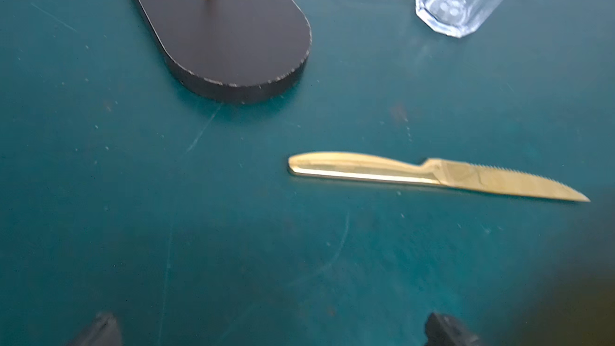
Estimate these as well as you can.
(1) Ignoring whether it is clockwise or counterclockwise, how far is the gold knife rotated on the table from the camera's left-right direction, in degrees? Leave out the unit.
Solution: 1
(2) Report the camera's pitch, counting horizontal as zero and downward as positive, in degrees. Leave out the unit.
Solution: 58
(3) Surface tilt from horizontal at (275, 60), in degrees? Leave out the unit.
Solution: 0
